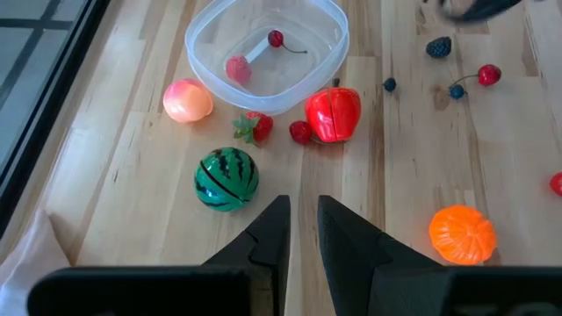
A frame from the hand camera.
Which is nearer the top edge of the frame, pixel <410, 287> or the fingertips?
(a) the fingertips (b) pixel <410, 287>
(a) the fingertips
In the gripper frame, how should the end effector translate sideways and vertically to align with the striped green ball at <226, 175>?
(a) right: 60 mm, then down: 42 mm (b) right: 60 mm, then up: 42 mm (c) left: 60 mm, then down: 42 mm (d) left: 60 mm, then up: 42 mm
(c) left: 60 mm, then down: 42 mm
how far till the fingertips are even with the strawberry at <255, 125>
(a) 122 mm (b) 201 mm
(b) 201 mm
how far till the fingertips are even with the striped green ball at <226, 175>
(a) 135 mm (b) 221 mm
(a) 135 mm
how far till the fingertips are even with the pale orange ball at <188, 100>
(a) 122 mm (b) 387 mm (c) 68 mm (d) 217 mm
(d) 217 mm
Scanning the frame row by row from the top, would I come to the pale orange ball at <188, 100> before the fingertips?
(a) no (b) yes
(b) yes
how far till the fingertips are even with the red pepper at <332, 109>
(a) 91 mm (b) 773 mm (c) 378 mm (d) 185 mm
(d) 185 mm
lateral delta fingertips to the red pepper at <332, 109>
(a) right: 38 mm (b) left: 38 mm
(a) right: 38 mm
